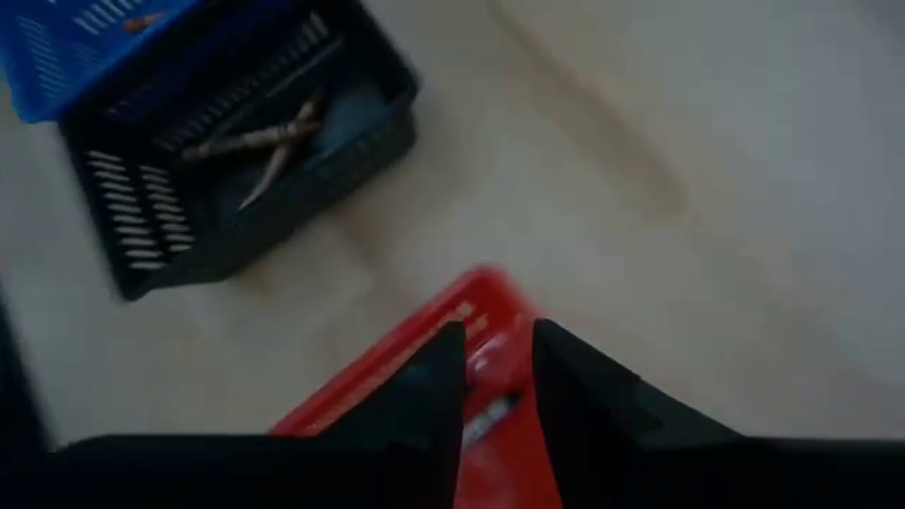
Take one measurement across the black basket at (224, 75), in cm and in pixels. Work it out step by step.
Real span ~ 11.0 cm
Edge pixels: (161, 33), (296, 225)
Span in the image = sqrt((296 - 161)**2 + (225 - 33)**2) = 235 px
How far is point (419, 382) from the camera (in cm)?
7.2
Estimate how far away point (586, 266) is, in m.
0.201
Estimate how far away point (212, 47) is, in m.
0.228
